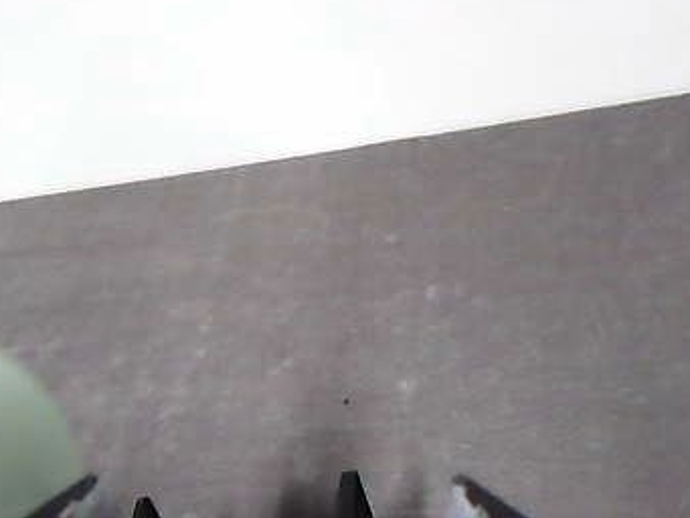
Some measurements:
What depth does the camera see the spot at (x=245, y=512) at? (Unit: centimeters) Answer: 52.6
Is the spot at (x=201, y=421) farther from the camera than the spot at (x=438, y=88), or is it the other way around? Answer: spot at (x=438, y=88)
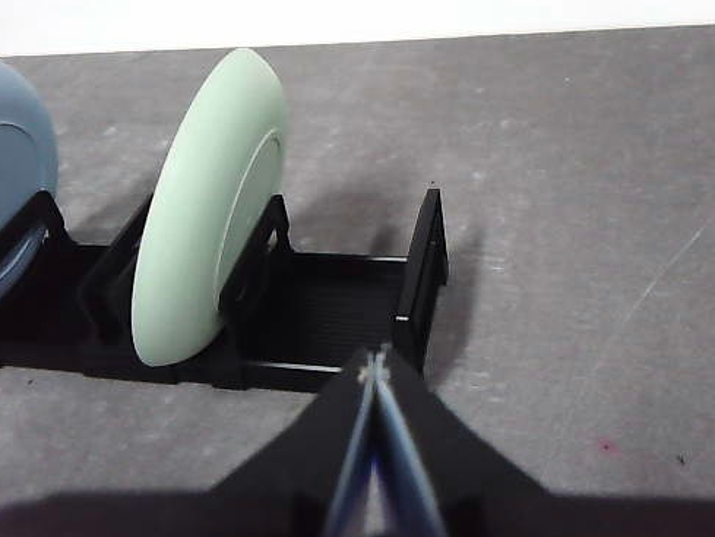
What depth does the camera see the spot at (x=293, y=196) at? (Unit: centimeters) Answer: 57.8
Is the spot at (x=530, y=170) farther from the camera than the spot at (x=247, y=76), or is it the other way around? Answer: spot at (x=530, y=170)
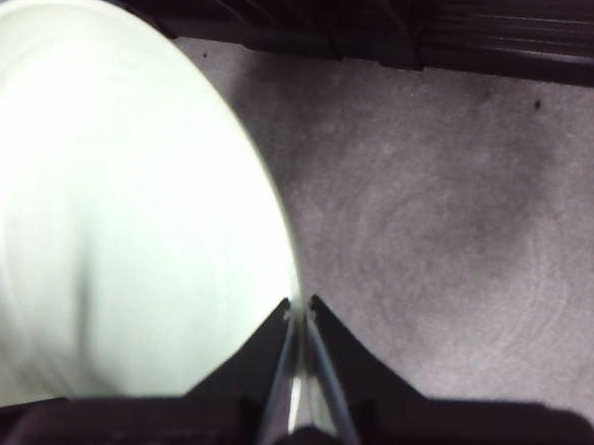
What depth does the camera see the spot at (x=376, y=341) at? (Unit: centimeters) Answer: 26.3
Is the spot at (x=169, y=128) farther from the camera than the spot at (x=421, y=246), or is it the other way around? Answer: spot at (x=421, y=246)
